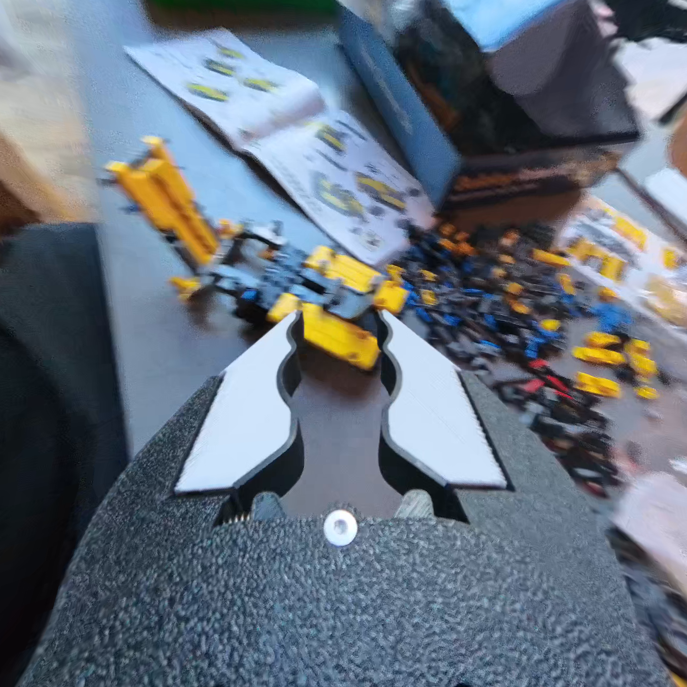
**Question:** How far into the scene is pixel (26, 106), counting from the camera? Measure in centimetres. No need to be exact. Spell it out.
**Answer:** one hundred seventeen centimetres

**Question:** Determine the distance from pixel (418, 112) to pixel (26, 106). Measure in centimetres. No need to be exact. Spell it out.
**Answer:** one hundred seventy-nine centimetres

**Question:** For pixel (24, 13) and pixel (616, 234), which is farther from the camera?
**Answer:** pixel (24, 13)

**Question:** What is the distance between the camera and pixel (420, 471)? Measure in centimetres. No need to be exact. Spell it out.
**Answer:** seven centimetres

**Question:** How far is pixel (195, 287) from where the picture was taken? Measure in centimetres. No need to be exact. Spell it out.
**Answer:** twenty centimetres

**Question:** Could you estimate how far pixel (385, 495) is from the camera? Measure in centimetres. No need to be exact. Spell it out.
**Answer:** eighteen centimetres

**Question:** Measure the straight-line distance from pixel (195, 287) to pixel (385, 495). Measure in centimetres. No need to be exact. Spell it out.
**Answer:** nineteen centimetres

